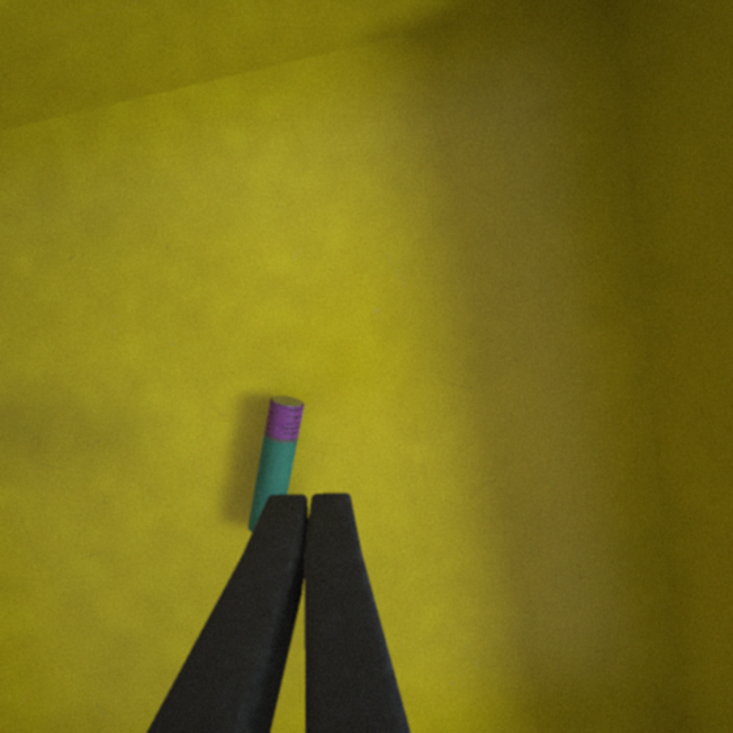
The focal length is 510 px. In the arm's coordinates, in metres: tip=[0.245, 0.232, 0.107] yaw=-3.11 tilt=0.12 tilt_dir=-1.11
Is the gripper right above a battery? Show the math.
Battery: pixel (276, 452)
Where the gripper would land: (331, 432)
Gap right in the image ≈ -0.016 m
Gap up in the image ≈ -0.001 m
Image right, in the arm's axes = (cos(yaw), sin(yaw)) = (cos(-3.11), sin(-3.11)) = (-1.000, -0.032)
Image up, in the arm's axes = (-sin(yaw), cos(yaw)) = (0.032, -1.000)
Move = gap right × image right + gap up × image up = -0.016 × (-1.000, -0.032) + (-0.001) × (0.032, -1.000) = (0.016, 0.002) m
New position = tip + move = (0.245, 0.232) + (0.016, 0.002) = (0.261, 0.234) m
Distance to move = √(0.016² + 0.002²) = 0.016 m
Lined up (within 0.02 m)? 0.016 < 0.02, so yes
